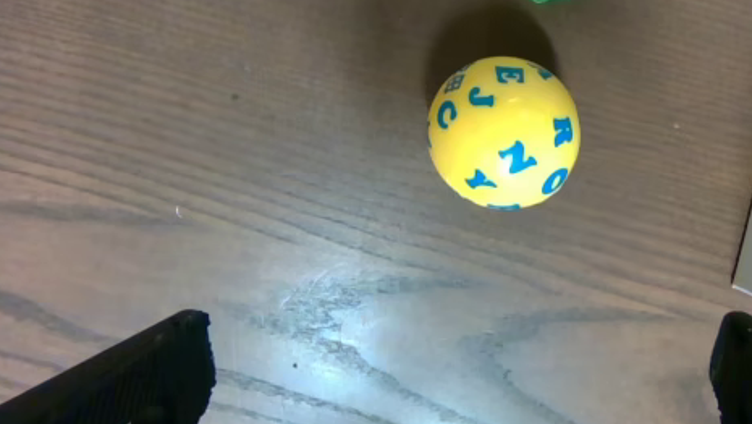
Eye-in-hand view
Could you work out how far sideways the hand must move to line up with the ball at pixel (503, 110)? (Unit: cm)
right: 1.9 cm
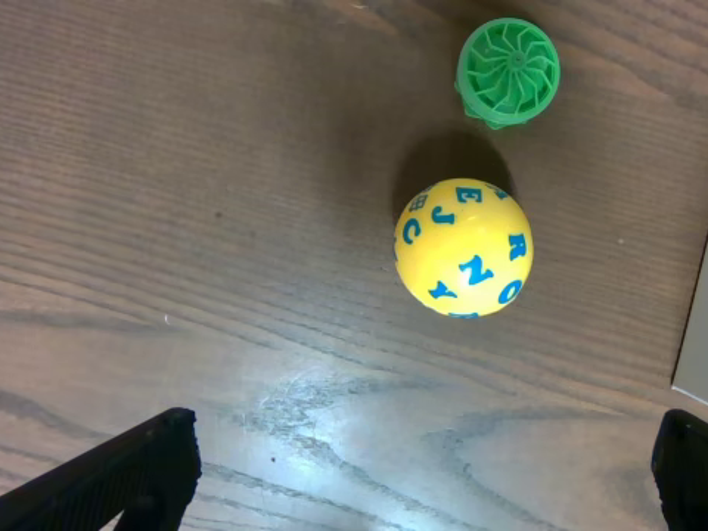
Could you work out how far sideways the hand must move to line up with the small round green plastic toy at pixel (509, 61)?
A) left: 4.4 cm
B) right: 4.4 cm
B) right: 4.4 cm
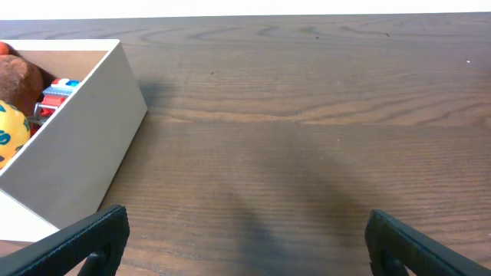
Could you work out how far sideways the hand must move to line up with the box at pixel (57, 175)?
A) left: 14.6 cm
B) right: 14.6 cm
A) left: 14.6 cm
